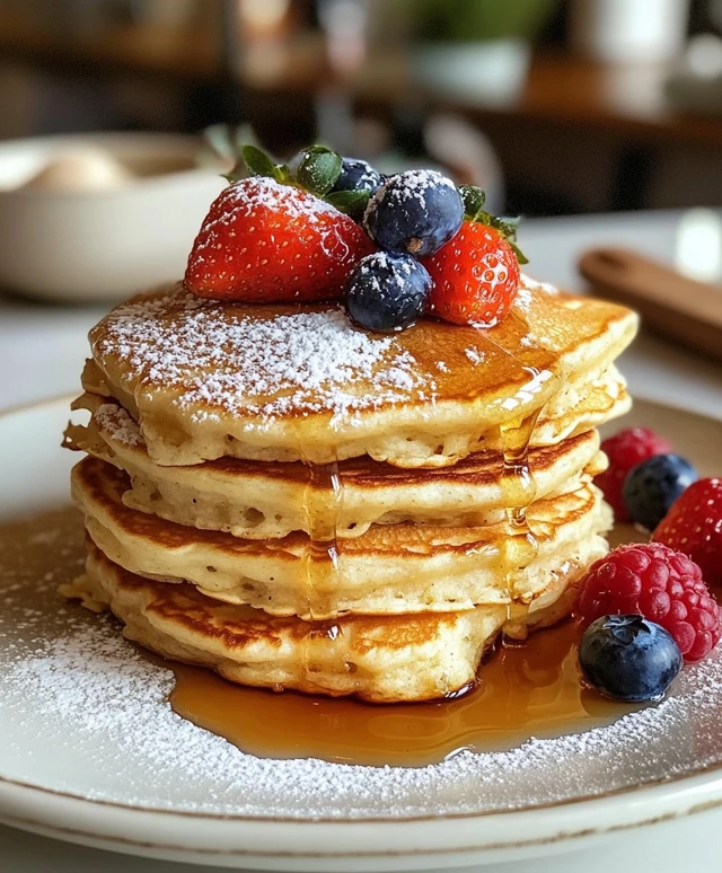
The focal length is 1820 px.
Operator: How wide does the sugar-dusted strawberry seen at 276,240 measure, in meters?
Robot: 0.027 meters
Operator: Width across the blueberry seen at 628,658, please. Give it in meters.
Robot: 0.017 meters
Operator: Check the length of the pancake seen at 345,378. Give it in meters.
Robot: 0.087 meters
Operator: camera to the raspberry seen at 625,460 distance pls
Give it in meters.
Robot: 0.384 meters
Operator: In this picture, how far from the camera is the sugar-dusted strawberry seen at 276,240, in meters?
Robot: 0.318 meters
